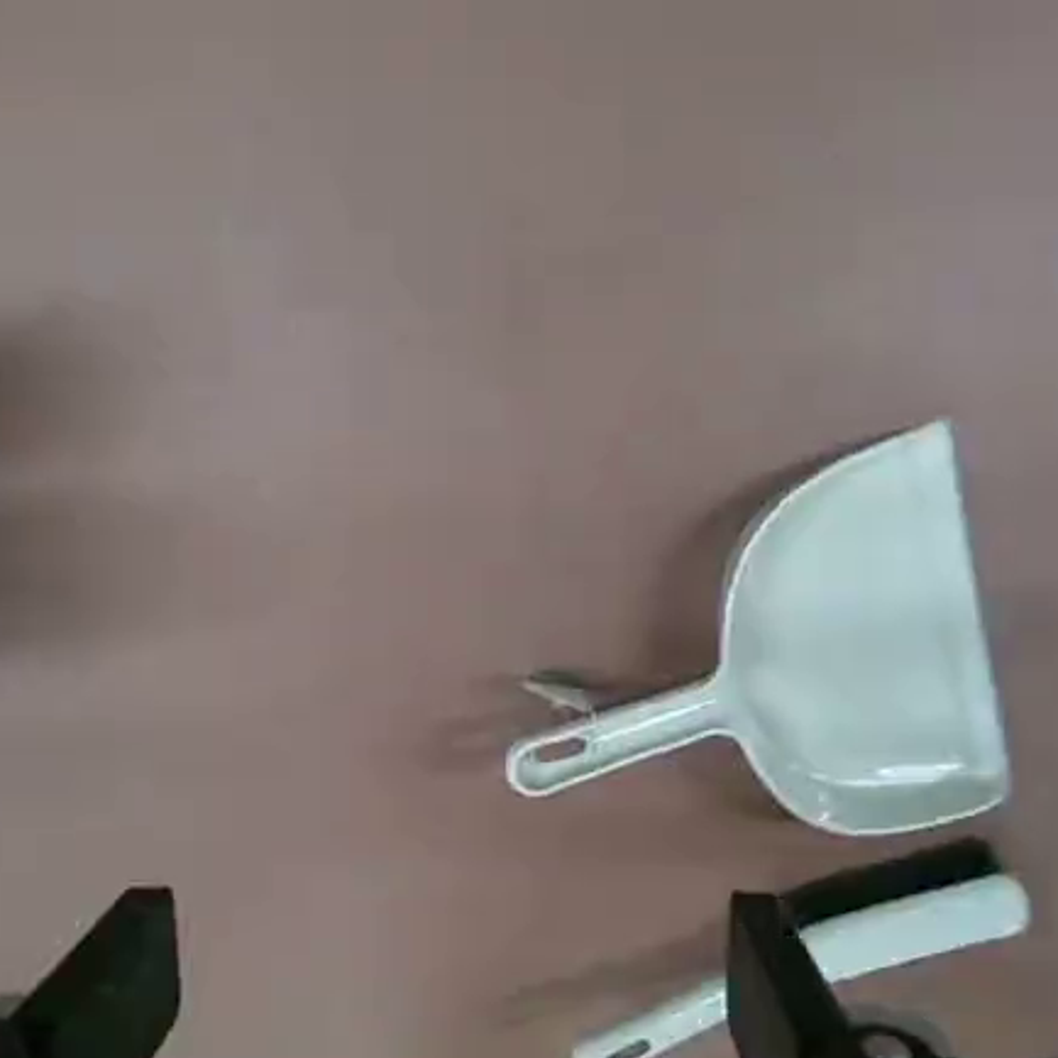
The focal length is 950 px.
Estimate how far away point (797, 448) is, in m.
0.56
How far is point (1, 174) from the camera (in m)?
0.54
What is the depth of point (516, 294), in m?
0.55
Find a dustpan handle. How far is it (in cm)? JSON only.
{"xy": [580, 751], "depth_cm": 58.6}
